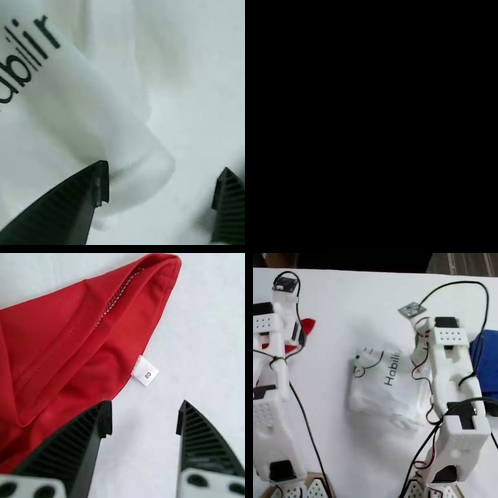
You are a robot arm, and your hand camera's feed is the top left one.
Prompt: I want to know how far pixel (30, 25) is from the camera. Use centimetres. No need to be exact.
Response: 14 centimetres

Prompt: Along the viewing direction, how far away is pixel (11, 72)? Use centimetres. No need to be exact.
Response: 15 centimetres

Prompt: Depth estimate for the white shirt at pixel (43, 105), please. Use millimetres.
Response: 152 millimetres

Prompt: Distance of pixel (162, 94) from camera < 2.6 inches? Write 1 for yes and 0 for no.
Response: 0

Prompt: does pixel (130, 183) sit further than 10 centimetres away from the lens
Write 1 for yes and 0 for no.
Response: 1

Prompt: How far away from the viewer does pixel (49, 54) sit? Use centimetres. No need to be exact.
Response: 14 centimetres

